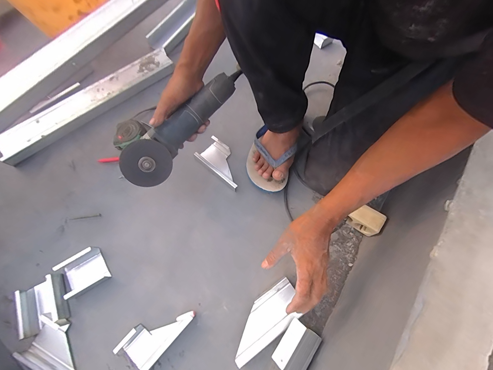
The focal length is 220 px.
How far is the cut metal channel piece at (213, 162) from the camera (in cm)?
57.9
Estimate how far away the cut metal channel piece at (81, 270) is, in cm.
48.3
